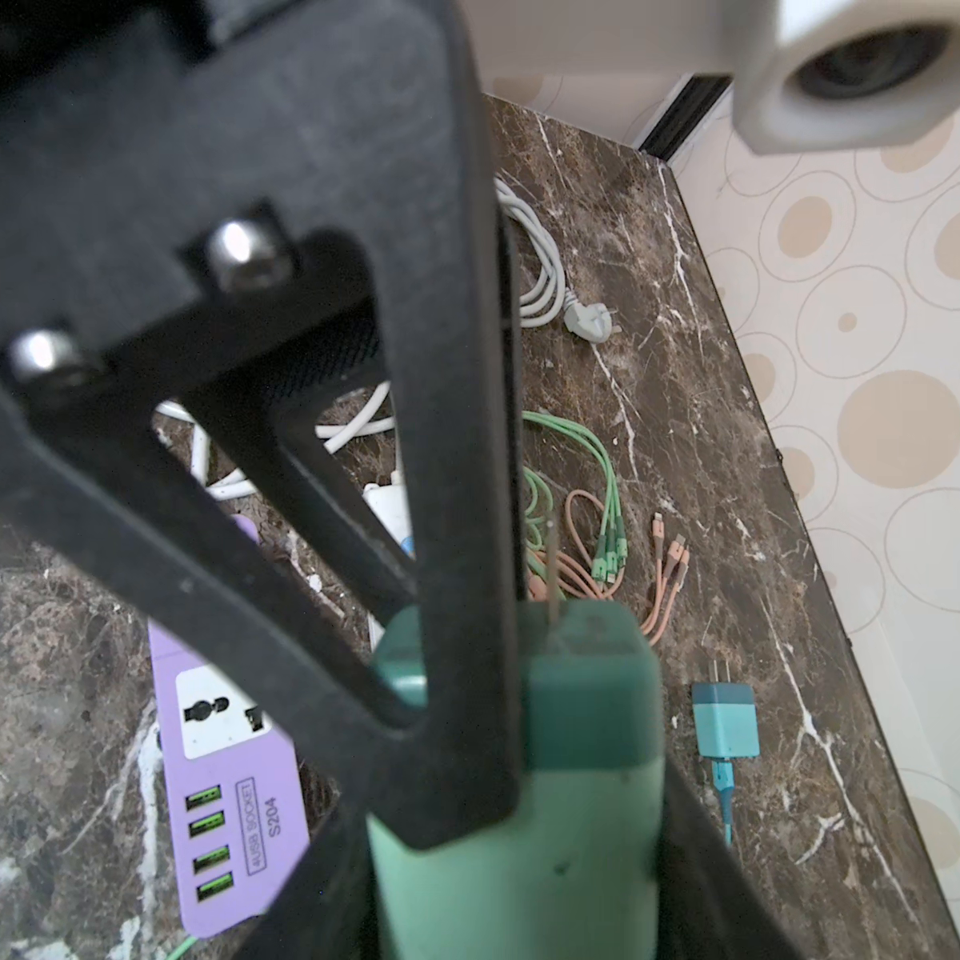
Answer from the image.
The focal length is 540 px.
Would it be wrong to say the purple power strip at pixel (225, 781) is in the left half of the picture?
no
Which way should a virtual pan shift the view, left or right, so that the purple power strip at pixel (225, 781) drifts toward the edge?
right
